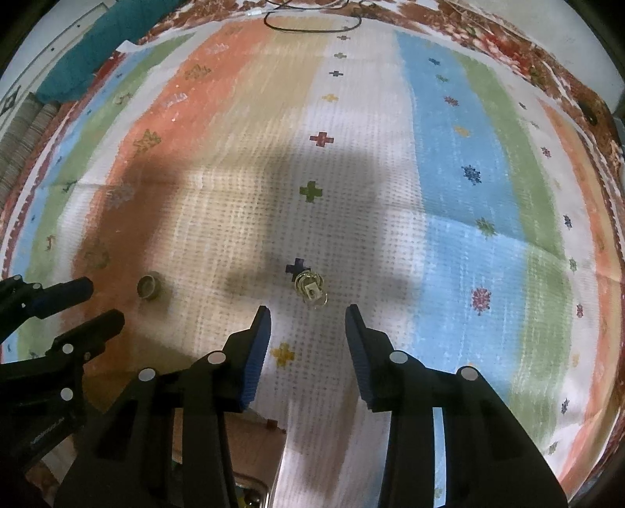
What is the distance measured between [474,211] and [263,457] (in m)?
0.248

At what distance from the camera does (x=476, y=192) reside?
0.559 ft

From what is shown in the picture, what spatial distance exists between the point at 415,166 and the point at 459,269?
0.090 m

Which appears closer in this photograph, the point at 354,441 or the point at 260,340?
the point at 260,340

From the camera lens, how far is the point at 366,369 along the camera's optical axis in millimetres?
79

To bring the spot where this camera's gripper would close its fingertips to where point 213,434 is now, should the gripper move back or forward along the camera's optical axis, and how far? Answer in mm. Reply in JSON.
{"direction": "back", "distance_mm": 84}

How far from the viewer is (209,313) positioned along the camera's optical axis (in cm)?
15.0

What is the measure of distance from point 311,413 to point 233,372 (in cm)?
8.8

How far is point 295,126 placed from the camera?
19.0cm

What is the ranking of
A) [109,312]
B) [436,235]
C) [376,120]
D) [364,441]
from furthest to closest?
[376,120] > [436,235] > [364,441] > [109,312]

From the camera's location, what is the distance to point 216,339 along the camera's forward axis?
146mm

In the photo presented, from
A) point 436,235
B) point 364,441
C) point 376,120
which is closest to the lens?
point 364,441

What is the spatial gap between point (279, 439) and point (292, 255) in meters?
0.129

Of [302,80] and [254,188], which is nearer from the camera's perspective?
[254,188]

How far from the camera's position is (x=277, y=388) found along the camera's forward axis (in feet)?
0.451

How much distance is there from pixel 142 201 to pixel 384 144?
0.219 meters

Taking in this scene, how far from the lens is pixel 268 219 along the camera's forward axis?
166 mm

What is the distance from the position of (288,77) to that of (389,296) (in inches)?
9.65

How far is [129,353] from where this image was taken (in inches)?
5.47

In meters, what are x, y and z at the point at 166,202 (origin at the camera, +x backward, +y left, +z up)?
(-0.173, 0.123, 0.045)

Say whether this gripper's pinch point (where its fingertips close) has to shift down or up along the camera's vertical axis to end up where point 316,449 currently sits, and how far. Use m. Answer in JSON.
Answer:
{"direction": "down", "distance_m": 0.092}

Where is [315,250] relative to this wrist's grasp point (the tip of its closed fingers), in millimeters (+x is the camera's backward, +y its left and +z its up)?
(-30, -1, 40)

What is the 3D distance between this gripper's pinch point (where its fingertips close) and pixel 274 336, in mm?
34

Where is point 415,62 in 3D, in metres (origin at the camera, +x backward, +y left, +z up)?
(-0.230, -0.145, 0.270)

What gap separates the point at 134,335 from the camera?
5.64 inches

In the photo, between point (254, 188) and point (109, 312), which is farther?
point (254, 188)

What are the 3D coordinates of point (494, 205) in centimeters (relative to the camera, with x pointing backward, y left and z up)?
(-16.8, -16.5, 4.6)
